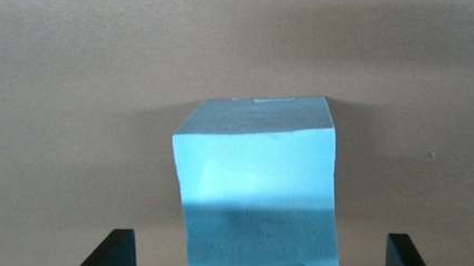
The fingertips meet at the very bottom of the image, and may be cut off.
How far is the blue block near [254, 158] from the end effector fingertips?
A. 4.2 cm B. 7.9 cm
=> A
